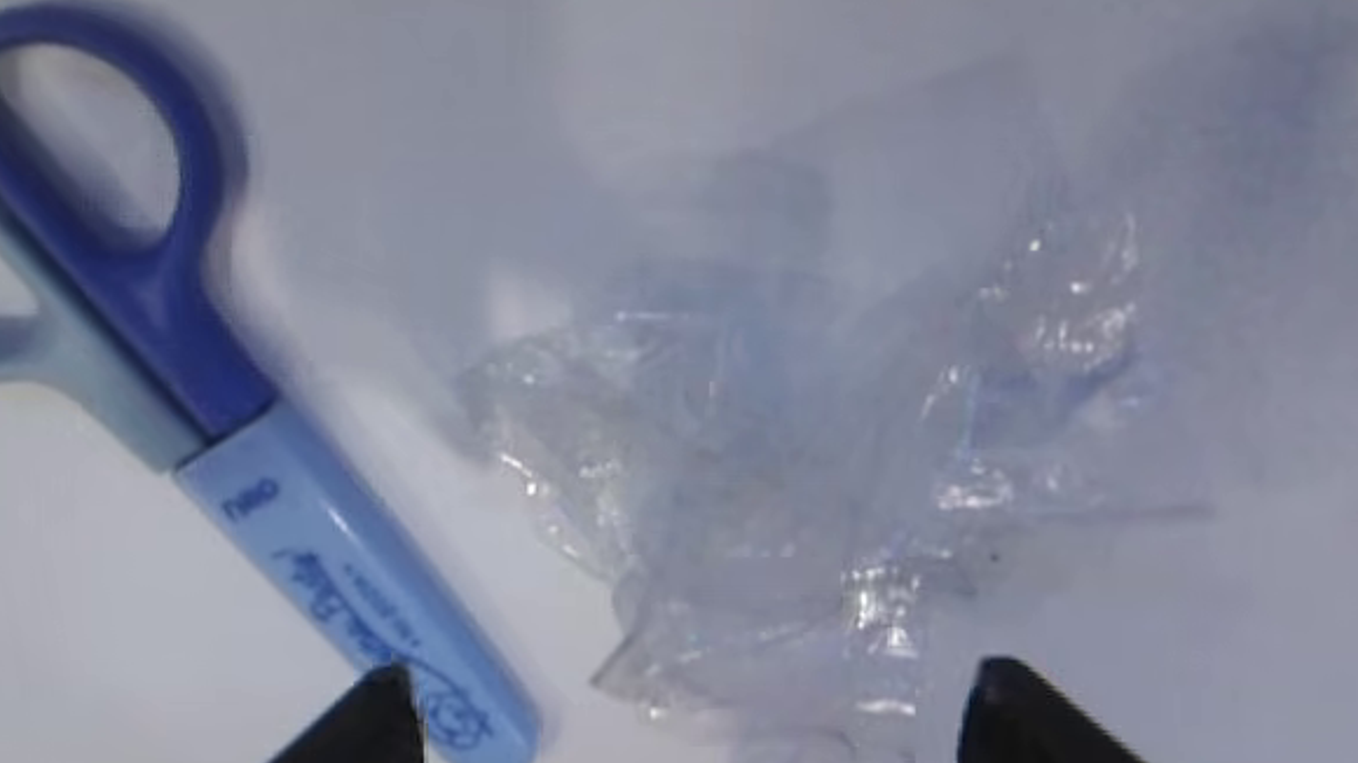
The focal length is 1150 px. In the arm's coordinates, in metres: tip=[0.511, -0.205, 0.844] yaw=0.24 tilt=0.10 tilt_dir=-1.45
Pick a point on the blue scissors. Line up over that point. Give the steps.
Blue scissors: at (225, 455)
Spot straight below the gripper: (682, 458)
Error right in the image ≈ -0.061 m
Error up in the image ≈ 0.004 m
Image right, in the arm's axes = (cos(yaw), sin(yaw)) = (cos(0.24), sin(0.24)) = (0.971, 0.238)
Image up, in the arm's axes = (-sin(yaw), cos(yaw)) = (-0.238, 0.971)
Move = error right · image right + error up · image up = -0.061 · (0.971, 0.238) + 0.004 · (-0.238, 0.971) = (-0.060, -0.011) m
Target = tip + move = (0.511, -0.205) + (-0.060, -0.011) = (0.451, -0.216) m
Length of the move = √((-0.060)² + (-0.011)²) = 0.061 m
Lined up already (within 0.02 m)? 0.061 ≥ 0.02, so no
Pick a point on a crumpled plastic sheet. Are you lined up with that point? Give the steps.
Crumpled plastic sheet: at (808, 572)
Spot straight below the gripper: (682, 458)
Error right in the image ≈ 0.019 m
Error up in the image ≈ -0.019 m
Image right, in the arm's axes = (cos(yaw), sin(yaw)) = (cos(0.24), sin(0.24)) = (0.971, 0.238)
Image up, in the arm's axes = (-sin(yaw), cos(yaw)) = (-0.238, 0.971)
Move = error right · image right + error up · image up = 0.019 · (0.971, 0.238) + (-0.019) · (-0.238, 0.971) = (0.023, -0.014) m
Target = tip + move = (0.511, -0.205) + (0.023, -0.014) = (0.534, -0.219) m
Length of the move = √(0.023² + (-0.014)²) = 0.027 m
Lined up (within 0.02 m)? 0.027 ≥ 0.02, so no
